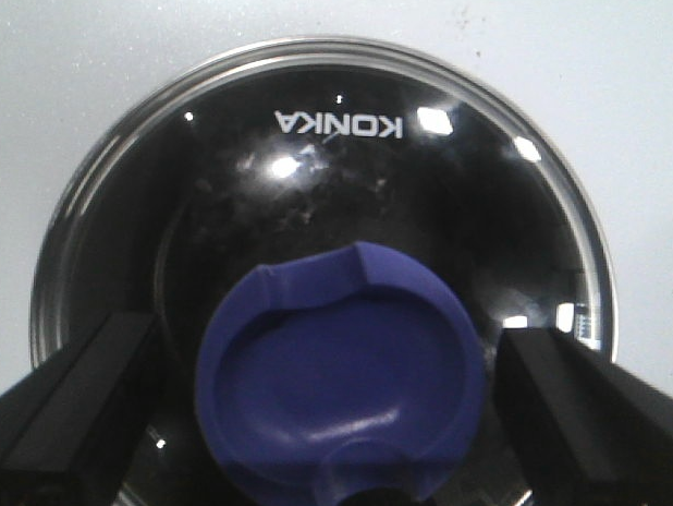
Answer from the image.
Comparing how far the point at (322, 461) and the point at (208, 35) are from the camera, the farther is the point at (208, 35).
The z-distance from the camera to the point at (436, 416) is 0.114 meters.
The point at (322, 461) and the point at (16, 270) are 0.192 meters apart.
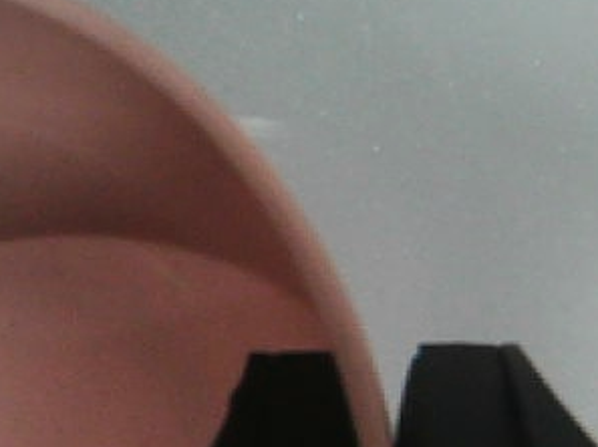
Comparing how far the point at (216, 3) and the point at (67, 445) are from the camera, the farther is the point at (216, 3).
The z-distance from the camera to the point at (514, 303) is 0.210 meters.
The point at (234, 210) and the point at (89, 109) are 0.037 meters apart.
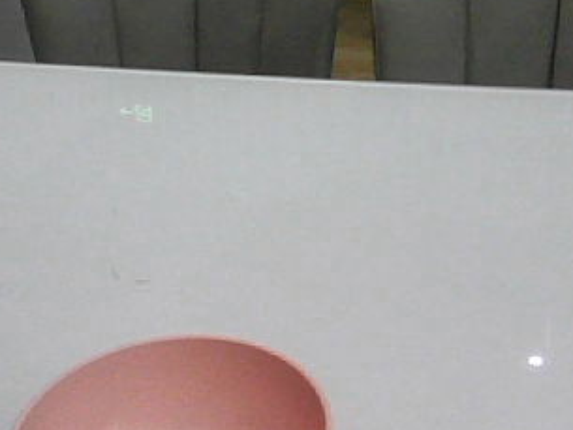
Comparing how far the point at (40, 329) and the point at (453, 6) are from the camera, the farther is the point at (453, 6).
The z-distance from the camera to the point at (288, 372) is 0.412 meters.
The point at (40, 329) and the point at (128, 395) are 0.146 meters apart.
